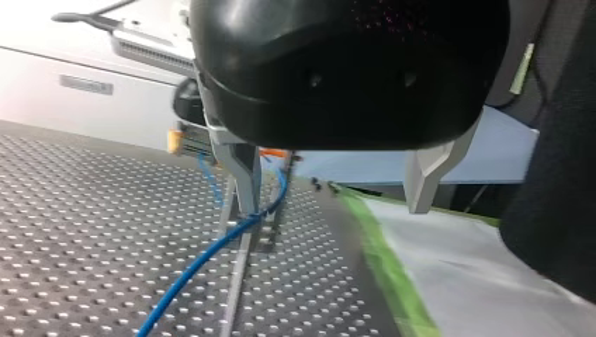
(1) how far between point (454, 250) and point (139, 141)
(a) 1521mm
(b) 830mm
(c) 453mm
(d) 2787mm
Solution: b
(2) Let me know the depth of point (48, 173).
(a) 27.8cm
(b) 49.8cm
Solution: b
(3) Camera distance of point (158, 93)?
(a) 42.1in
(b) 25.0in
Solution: a
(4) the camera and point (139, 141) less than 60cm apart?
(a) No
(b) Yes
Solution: a
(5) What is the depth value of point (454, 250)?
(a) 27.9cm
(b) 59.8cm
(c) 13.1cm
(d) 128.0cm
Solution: b
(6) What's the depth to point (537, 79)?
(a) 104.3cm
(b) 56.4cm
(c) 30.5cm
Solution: a
